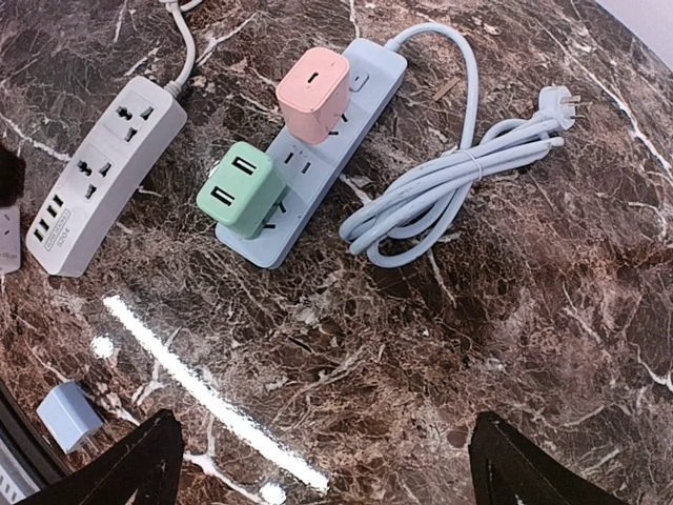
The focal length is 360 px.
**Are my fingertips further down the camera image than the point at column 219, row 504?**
no

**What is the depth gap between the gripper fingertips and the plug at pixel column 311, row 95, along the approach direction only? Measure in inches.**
5.2

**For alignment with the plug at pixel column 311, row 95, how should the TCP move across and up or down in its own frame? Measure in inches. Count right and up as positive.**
[-0.3, 3.4]

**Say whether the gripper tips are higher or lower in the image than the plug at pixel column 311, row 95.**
lower

